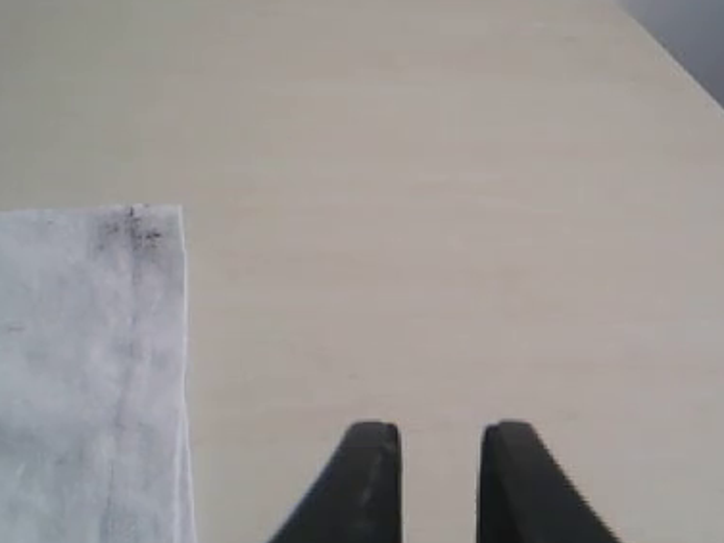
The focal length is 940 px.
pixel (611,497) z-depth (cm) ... 35
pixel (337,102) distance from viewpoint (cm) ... 55
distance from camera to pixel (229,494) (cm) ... 33
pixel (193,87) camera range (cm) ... 54
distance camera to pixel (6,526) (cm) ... 31
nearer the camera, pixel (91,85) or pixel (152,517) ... pixel (152,517)
